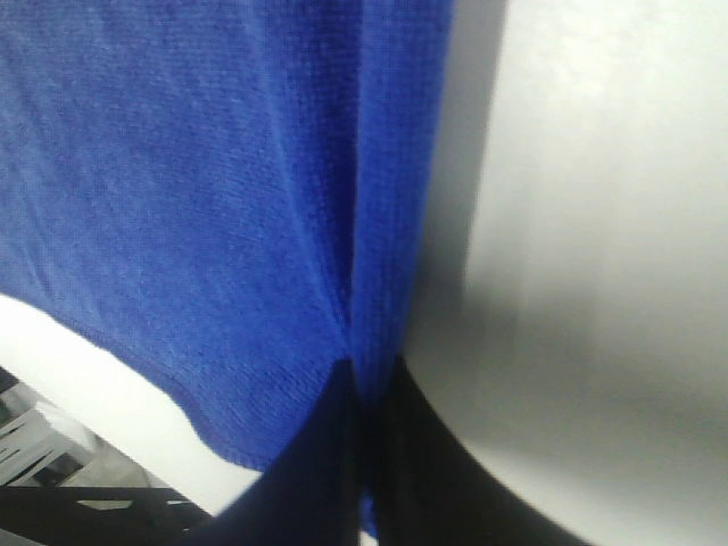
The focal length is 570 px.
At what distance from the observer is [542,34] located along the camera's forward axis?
0.224 feet

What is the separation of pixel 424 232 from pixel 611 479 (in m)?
0.052

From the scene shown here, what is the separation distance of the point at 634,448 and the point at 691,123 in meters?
0.053

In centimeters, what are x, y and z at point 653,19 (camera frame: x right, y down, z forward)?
(3.1, -2.5, 6.2)

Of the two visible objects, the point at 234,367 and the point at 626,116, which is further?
the point at 234,367

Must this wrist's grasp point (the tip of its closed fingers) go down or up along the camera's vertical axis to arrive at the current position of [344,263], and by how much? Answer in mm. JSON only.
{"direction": "up", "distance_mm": 29}

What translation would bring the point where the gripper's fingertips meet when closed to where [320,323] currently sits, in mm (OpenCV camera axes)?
(-10, -16, 1)

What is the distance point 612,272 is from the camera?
0.253 feet

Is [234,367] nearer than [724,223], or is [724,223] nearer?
[724,223]

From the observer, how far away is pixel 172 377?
0.163 meters

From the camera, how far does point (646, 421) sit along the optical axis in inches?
3.42

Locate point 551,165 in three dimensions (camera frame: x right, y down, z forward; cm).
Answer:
(2.4, -1.1, 7.4)

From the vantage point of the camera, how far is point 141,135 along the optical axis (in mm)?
126

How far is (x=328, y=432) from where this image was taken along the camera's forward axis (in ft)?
0.284

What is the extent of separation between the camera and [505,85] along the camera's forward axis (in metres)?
0.072

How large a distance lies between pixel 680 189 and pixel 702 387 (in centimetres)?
3.0

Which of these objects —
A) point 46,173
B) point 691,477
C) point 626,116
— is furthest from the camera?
point 46,173

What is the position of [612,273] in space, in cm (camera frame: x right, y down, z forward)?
(3.3, 0.3, 7.7)

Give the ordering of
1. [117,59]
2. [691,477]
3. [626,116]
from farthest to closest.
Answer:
[117,59]
[691,477]
[626,116]

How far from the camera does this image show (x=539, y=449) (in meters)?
0.101

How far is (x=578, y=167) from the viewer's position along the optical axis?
7.3cm

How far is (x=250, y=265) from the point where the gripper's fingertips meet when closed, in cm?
3.8

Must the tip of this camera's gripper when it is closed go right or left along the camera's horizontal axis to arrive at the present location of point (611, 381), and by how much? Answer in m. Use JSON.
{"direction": "right", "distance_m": 0.037}

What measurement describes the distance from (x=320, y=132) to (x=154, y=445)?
0.497ft

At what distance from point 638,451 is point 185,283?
104mm

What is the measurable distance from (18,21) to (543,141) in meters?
0.117

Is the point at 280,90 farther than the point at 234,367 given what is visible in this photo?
No
